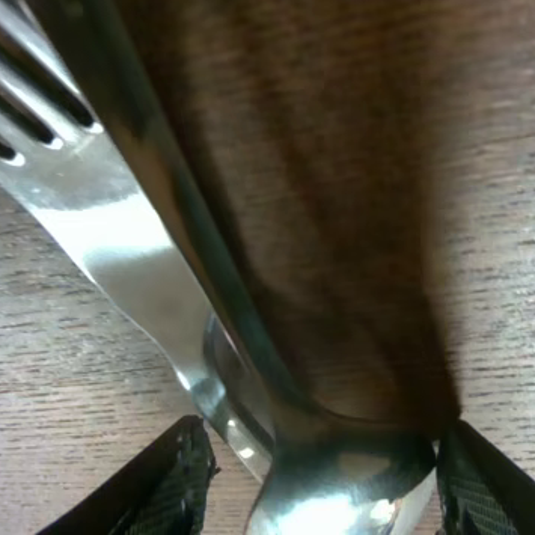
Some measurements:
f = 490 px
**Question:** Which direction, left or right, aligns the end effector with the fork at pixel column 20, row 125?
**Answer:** left

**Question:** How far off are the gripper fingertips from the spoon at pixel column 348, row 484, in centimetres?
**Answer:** roughly 1.1 centimetres

